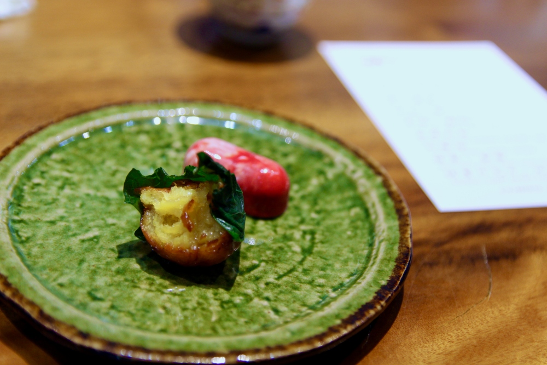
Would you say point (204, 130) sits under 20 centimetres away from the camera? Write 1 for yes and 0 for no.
0
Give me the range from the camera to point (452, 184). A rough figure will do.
36 centimetres
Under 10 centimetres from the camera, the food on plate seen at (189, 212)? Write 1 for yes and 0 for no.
0
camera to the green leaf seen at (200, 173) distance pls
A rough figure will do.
27 centimetres
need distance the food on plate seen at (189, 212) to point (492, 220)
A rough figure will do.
15 centimetres
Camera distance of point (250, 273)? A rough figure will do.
27 centimetres
